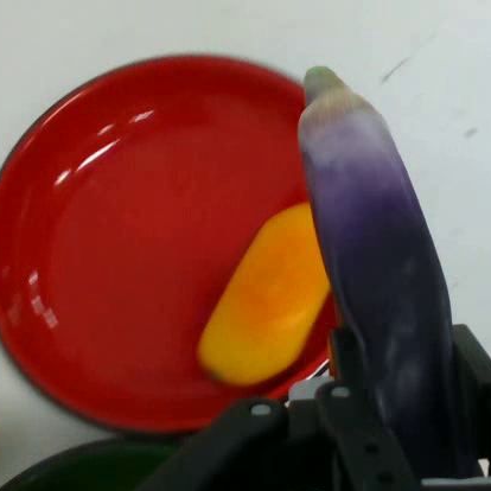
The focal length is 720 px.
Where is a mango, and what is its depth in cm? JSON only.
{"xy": [263, 303], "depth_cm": 39.8}
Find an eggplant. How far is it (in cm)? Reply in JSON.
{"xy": [383, 273], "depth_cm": 17.5}
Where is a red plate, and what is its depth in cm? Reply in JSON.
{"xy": [85, 236], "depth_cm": 46.6}
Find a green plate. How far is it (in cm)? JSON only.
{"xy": [120, 467], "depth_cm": 40.1}
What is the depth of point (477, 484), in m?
0.118
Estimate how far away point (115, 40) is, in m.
0.513
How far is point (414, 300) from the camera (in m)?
0.174
